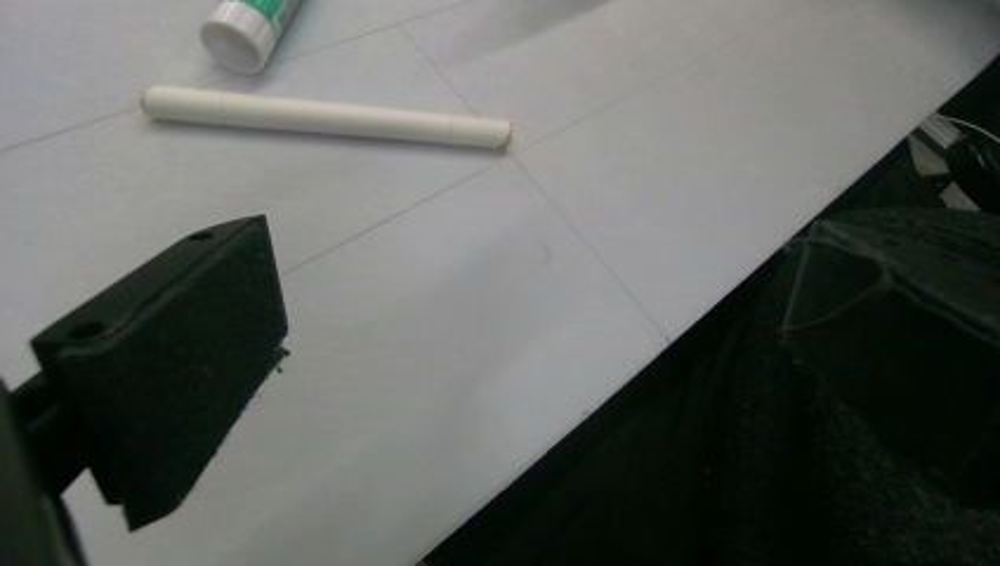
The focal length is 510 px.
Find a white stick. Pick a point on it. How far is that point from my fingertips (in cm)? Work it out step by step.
Where the fingertips would meet: at (522, 261), depth ≈ 10.8 cm
White stick: at (182, 104), depth ≈ 19.6 cm
Forward = object depth - fingertip depth = 19.6 - 10.8 = 8.8 cm
Right of the fingertips ≈ -12.7 cm
Down from the fingertips ≈ -6.4 cm
Straight-line distance = √(forward² + right² + down²) = √(8.8² + (-12.7)² + (-6.4)²) = 16.7 cm
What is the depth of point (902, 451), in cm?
6.6
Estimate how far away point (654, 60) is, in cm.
28.5
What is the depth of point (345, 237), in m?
0.197
